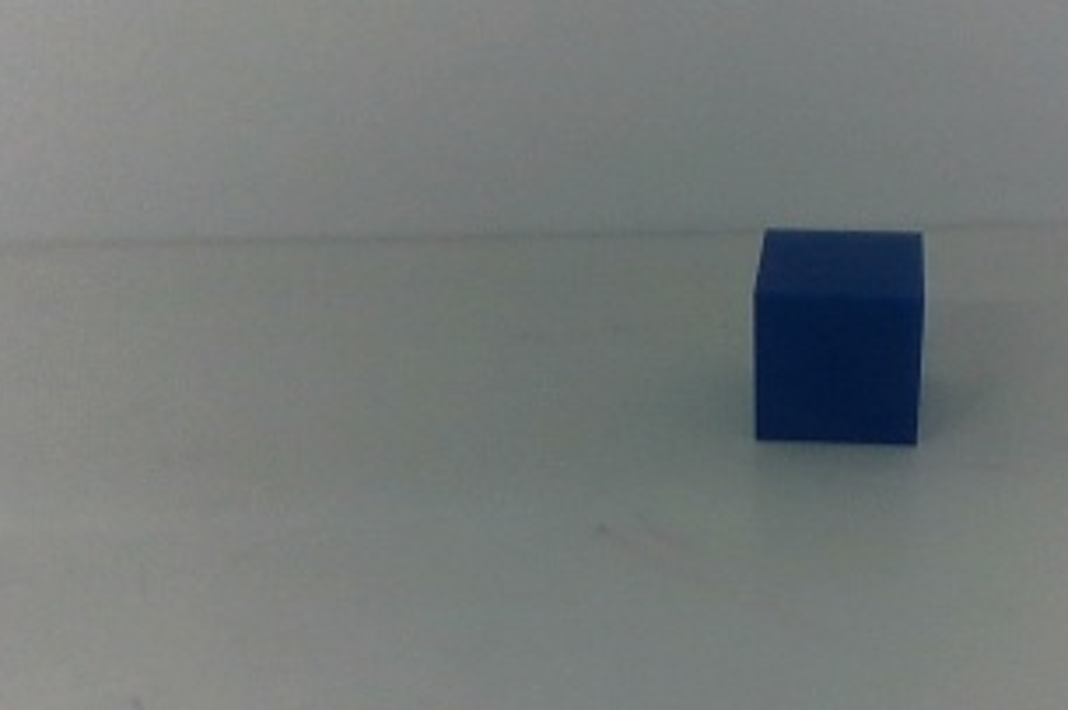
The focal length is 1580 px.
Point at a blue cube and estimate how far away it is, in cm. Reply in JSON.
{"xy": [838, 334], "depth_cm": 46.9}
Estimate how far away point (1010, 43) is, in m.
0.61
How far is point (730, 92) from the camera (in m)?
0.62
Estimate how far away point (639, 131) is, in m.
0.63
